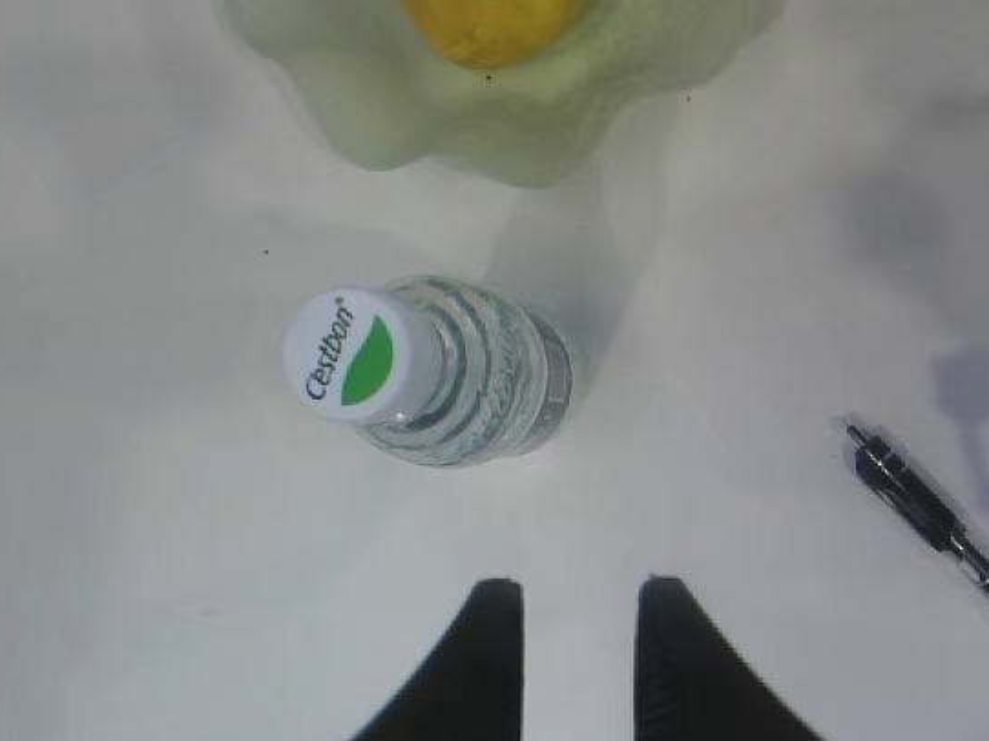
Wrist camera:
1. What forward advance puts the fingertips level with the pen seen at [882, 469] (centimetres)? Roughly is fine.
Roughly 22 centimetres.
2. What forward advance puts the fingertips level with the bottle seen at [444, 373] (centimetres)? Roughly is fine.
Roughly 11 centimetres.
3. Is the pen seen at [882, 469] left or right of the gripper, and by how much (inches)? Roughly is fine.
Right 5 inches.
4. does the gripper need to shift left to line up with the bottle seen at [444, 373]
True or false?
True.
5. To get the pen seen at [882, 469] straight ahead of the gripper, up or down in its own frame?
Down.
